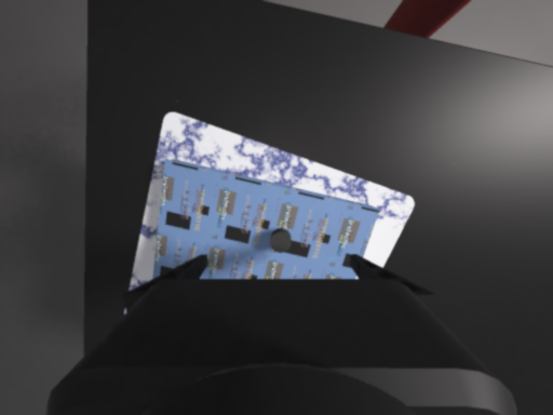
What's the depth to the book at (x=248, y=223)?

I'd estimate 7.9in.

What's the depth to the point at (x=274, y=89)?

I'd estimate 7.6in.

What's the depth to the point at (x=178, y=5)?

I'd estimate 7.2in.

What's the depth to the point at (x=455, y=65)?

I'd estimate 7.1in.

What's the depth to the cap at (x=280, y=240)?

I'd estimate 7.5in.

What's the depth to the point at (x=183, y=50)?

I'd estimate 7.5in.

